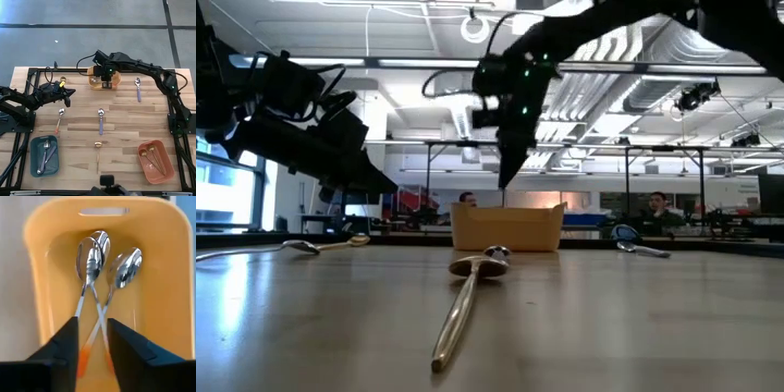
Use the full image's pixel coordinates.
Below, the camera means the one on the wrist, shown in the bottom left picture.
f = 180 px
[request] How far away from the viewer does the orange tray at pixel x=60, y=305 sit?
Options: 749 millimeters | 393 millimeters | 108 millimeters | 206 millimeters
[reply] 206 millimeters
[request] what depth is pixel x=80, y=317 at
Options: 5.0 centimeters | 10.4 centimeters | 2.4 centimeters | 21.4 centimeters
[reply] 21.4 centimeters
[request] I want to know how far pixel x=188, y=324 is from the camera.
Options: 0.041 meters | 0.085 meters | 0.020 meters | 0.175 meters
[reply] 0.175 meters
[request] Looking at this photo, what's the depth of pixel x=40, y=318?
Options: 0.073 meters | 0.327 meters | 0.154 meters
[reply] 0.154 meters
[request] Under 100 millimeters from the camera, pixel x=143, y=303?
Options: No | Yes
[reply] No
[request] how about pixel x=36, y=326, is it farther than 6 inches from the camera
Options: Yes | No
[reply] Yes
